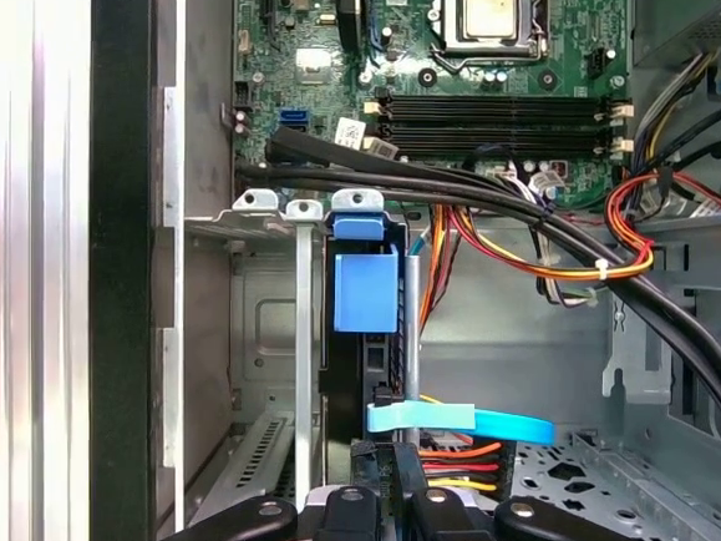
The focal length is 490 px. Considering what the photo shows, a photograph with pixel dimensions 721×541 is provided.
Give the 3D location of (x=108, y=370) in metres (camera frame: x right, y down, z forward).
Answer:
(-0.076, 0.030, 0.148)

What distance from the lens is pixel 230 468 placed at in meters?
0.231

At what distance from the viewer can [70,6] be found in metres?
0.320

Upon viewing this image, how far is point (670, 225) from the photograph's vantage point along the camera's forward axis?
25.7 cm

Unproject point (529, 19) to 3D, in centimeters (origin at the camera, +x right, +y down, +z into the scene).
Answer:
(10.4, -15.5, 30.1)

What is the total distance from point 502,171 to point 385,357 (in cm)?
16.0

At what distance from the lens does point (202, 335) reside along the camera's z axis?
0.829ft

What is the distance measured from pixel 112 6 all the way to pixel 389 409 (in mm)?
152

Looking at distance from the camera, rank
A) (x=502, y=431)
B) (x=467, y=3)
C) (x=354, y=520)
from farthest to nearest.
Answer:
(x=467, y=3) > (x=502, y=431) > (x=354, y=520)

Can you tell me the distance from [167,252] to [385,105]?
18.5cm

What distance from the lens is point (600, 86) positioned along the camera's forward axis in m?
0.305

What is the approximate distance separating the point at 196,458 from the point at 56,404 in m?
0.156

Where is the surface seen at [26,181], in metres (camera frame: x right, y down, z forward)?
(-0.221, -0.059, 0.320)

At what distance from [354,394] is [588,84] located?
25.4cm

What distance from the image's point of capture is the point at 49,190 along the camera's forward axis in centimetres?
32.0

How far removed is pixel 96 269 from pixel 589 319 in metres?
0.292

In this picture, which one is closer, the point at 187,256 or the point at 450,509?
the point at 450,509

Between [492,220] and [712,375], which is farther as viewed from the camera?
[492,220]

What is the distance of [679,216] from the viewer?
30.2 centimetres

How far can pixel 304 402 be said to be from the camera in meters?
0.169

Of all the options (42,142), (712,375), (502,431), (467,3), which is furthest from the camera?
(42,142)

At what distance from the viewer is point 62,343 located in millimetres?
322
